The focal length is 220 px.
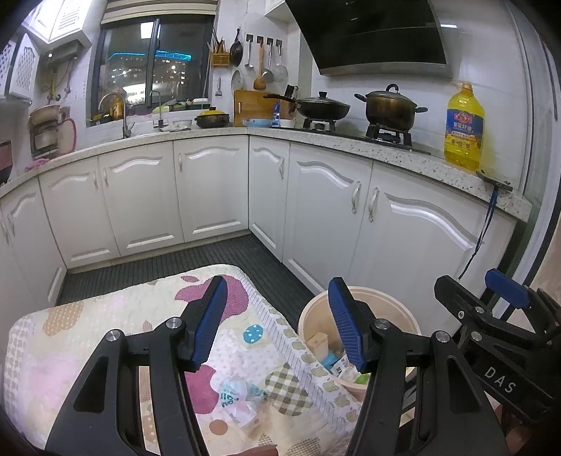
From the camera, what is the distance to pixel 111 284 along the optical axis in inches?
37.46

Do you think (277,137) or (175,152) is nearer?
(277,137)

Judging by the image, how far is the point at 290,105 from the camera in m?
1.374

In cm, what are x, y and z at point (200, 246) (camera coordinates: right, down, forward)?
(-53.5, 12.1, 139.6)

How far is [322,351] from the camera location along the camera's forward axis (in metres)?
0.486

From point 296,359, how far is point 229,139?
1.222 m

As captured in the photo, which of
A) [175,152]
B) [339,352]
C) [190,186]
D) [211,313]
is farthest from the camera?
[190,186]

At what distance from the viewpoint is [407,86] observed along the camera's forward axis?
81.1 cm

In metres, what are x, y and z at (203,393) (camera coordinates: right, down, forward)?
(-0.093, 0.201, 0.197)

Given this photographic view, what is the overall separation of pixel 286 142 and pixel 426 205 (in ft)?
2.187

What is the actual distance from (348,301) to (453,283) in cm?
8.2

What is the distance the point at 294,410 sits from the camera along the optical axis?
0.611ft

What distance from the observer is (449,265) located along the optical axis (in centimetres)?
41.8

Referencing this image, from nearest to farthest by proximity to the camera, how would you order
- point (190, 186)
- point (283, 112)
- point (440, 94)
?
1. point (440, 94)
2. point (190, 186)
3. point (283, 112)

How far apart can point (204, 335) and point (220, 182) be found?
1299 mm

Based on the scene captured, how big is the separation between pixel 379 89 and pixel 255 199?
102.1cm

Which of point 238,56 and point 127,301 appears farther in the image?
point 238,56

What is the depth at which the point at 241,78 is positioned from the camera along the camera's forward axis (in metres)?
1.295

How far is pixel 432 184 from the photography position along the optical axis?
428mm

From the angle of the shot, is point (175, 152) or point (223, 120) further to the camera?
point (223, 120)

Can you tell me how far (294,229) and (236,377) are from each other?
0.832 meters

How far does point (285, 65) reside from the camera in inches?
53.89

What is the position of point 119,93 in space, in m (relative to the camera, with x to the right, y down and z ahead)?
(-1.251, -1.052, 1.098)
